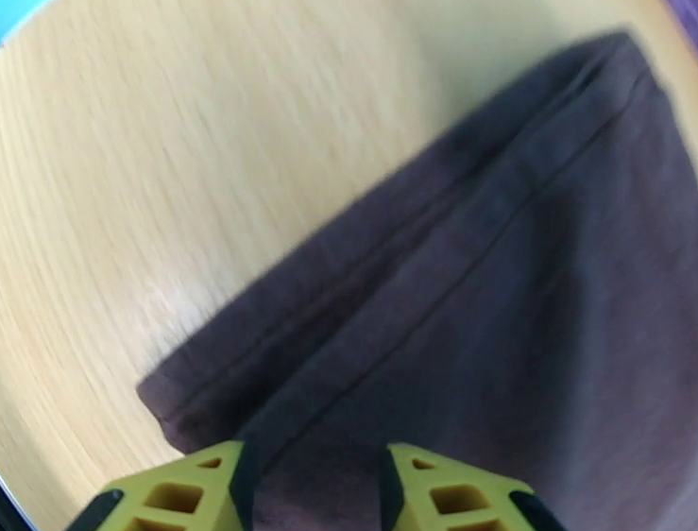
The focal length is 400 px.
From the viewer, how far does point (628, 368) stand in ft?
0.369

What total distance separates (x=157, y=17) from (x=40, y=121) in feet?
0.178

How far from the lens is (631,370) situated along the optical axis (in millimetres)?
113

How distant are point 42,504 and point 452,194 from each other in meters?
0.207

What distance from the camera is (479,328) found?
0.107 meters

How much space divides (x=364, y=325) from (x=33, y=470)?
15.4 cm

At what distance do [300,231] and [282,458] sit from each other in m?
0.065

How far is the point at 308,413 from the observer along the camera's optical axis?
0.104 meters

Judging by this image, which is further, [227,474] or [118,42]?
[118,42]

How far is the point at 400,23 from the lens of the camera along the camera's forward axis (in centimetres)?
10.0

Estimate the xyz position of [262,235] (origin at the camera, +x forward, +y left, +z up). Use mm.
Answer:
(103, 23, 8)

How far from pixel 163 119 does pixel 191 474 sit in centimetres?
9.3

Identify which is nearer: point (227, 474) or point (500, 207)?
point (227, 474)

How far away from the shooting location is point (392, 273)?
0.104 metres

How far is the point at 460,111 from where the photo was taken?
0.102 meters

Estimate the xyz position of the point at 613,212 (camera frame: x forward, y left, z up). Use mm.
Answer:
(106, -87, 17)

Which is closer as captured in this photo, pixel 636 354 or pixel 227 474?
pixel 227 474

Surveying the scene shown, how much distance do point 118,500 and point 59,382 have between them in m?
0.076

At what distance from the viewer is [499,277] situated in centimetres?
10.7

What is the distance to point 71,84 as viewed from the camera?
0.096 metres

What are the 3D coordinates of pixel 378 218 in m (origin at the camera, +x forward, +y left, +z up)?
(0.103, -0.008, 0.012)
